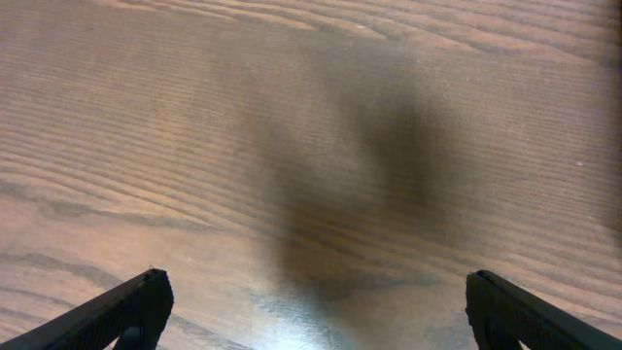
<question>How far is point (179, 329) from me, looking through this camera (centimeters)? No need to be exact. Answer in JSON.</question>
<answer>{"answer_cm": 21}</answer>
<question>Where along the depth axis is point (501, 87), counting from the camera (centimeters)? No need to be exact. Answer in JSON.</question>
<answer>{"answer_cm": 24}</answer>
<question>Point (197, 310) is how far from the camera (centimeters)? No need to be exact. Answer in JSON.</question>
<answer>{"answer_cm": 21}</answer>
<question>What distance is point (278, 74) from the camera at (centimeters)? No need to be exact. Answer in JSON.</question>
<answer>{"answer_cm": 26}</answer>
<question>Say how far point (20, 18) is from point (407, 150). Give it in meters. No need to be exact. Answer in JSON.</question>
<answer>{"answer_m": 0.39}</answer>
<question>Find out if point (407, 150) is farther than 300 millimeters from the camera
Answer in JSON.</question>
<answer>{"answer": false}</answer>
